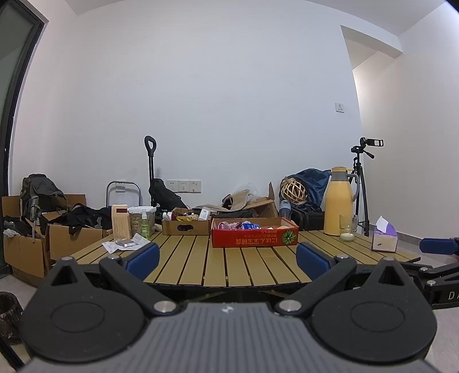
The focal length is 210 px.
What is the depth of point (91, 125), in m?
1.438
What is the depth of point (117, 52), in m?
1.417
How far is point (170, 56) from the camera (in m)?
1.458
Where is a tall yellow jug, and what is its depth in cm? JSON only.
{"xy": [340, 200], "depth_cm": 84.0}
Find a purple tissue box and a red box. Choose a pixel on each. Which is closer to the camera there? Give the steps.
Purple tissue box: pixel (384, 242), depth ≈ 57.8 cm
Red box: pixel (263, 237), depth ≈ 75.1 cm
Depths: 57.8 < 75.1
Answer: purple tissue box
